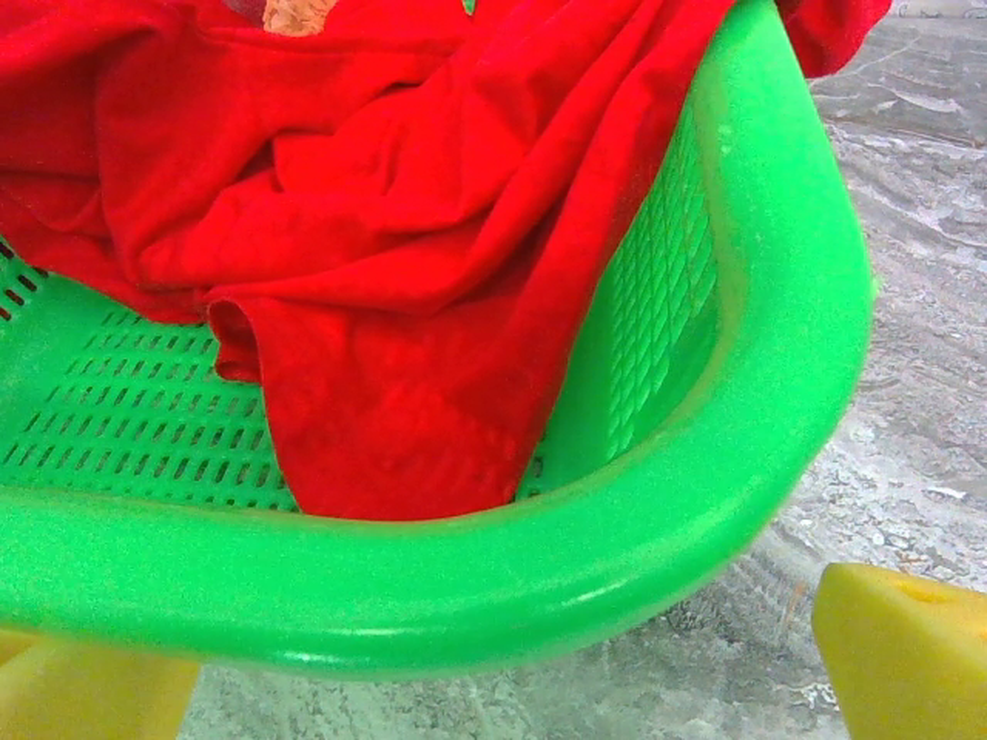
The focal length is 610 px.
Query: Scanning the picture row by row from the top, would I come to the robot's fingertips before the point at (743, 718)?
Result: yes
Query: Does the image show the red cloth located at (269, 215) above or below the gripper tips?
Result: above
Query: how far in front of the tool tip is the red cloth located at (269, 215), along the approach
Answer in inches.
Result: ~5.3 in
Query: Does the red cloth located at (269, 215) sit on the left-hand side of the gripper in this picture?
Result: yes
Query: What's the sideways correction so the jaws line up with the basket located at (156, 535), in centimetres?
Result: 4.2 cm left
